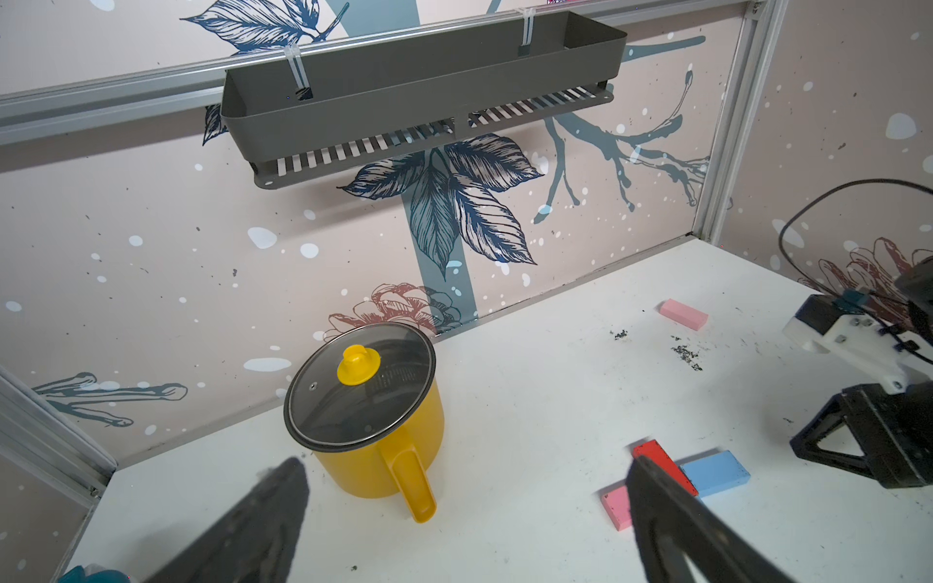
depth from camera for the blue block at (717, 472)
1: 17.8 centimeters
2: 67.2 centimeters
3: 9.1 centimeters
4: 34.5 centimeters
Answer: 4
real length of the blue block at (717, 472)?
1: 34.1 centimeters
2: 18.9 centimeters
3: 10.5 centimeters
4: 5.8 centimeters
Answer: 4
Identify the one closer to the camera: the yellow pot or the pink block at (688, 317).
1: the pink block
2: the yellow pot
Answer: 2
